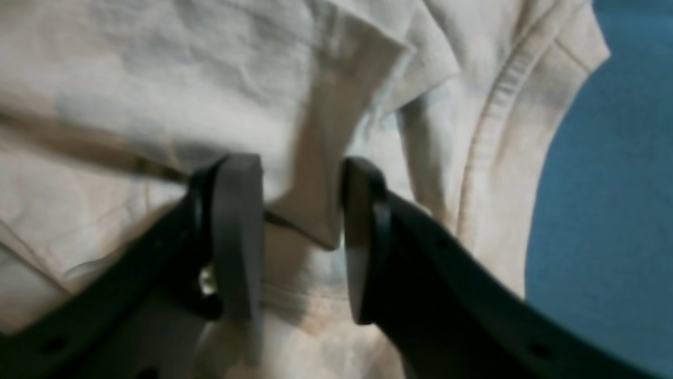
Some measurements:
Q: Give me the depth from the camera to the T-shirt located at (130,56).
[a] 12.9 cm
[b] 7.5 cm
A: [a] 12.9 cm
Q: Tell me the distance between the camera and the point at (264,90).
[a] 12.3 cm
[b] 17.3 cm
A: [a] 12.3 cm
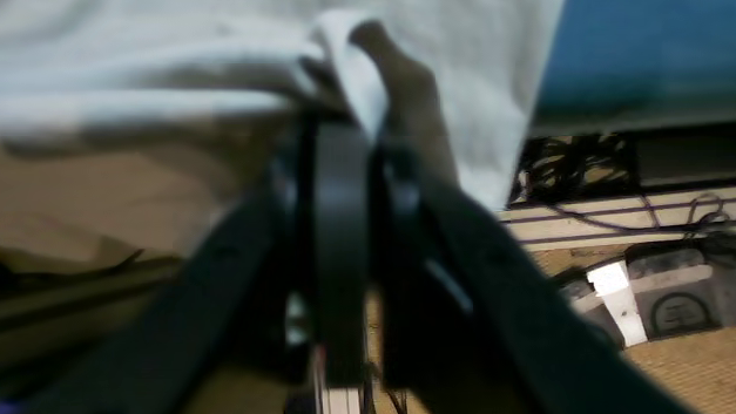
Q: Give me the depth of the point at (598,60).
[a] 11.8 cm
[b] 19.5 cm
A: [b] 19.5 cm
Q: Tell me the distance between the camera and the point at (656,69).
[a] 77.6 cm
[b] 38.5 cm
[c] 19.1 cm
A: [c] 19.1 cm
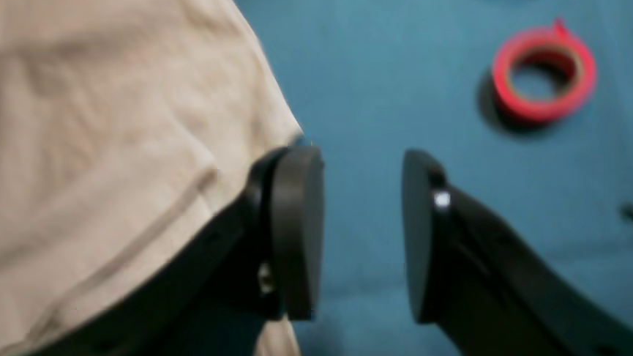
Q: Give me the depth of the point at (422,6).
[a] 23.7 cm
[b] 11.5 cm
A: [a] 23.7 cm
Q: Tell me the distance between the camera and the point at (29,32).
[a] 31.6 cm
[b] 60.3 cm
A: [a] 31.6 cm
